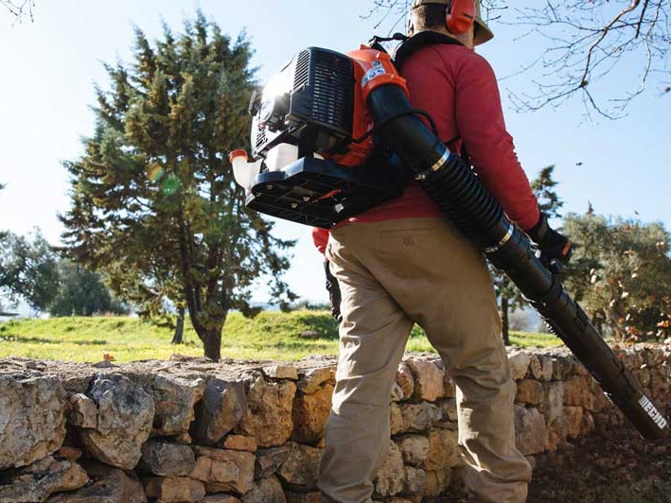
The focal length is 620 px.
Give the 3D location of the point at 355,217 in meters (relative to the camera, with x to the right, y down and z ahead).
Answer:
(0.08, -0.14, 2.51)

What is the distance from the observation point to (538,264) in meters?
2.63

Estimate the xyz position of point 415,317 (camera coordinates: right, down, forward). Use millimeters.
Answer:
(324, 264, 2473)

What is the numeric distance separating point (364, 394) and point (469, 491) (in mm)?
704

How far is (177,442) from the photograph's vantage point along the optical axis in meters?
2.57

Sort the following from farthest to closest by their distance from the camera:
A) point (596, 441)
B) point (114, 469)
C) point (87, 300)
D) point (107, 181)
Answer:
point (87, 300) → point (107, 181) → point (596, 441) → point (114, 469)

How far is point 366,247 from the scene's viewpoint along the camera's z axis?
2476mm

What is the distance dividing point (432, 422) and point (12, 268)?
1483 inches

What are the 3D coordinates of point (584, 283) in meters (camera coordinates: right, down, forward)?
(9.88, 1.26, 24.23)

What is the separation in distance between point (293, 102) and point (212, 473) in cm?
157

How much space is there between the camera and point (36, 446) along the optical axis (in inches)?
81.9

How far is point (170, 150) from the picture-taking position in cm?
1543

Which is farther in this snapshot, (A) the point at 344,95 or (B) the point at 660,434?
(B) the point at 660,434

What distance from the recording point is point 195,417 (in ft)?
8.83

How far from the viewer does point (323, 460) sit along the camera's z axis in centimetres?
238

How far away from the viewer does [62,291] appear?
43.9 meters

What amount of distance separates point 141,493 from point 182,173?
13.2 meters

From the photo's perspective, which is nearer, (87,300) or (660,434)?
(660,434)

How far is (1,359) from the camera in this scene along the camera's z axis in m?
3.08

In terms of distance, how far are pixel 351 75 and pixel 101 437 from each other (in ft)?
5.36

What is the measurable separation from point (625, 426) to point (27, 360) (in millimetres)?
5309

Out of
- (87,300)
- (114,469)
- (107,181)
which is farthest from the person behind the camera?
(87,300)

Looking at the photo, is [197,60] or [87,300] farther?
[87,300]
